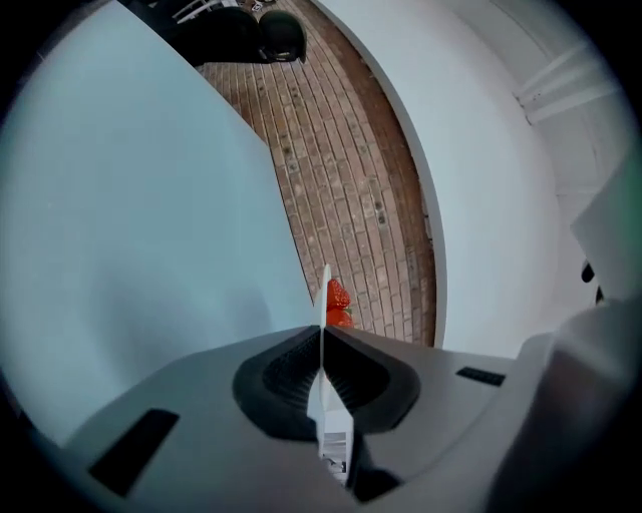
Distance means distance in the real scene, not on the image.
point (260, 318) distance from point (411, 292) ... 30 inches
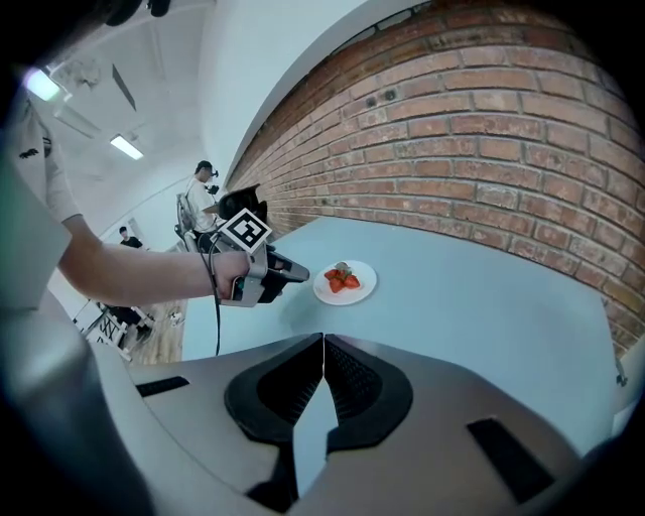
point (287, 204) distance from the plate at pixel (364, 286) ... 41 inches
